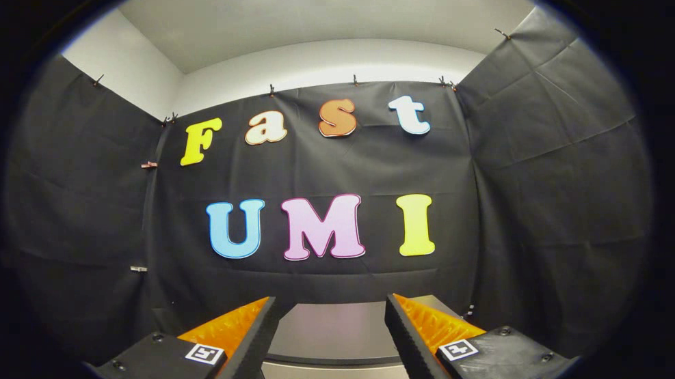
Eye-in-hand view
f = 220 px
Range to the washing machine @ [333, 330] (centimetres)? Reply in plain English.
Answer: The washing machine @ [333, 330] has a depth from the camera of 35.9 cm.
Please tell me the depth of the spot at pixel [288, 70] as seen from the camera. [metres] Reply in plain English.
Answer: The distance between the lens and the spot at pixel [288, 70] is 1.511 m.
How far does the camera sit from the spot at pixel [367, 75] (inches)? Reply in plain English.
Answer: The camera is separated from the spot at pixel [367, 75] by 51.5 in.
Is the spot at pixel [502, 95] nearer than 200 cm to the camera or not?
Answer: yep
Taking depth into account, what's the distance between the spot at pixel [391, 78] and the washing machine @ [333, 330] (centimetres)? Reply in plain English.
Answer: The distance separating the spot at pixel [391, 78] and the washing machine @ [333, 330] is roughly 152.5 cm.
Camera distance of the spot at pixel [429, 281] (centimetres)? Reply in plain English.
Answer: The camera sees the spot at pixel [429, 281] at a depth of 84.7 cm.
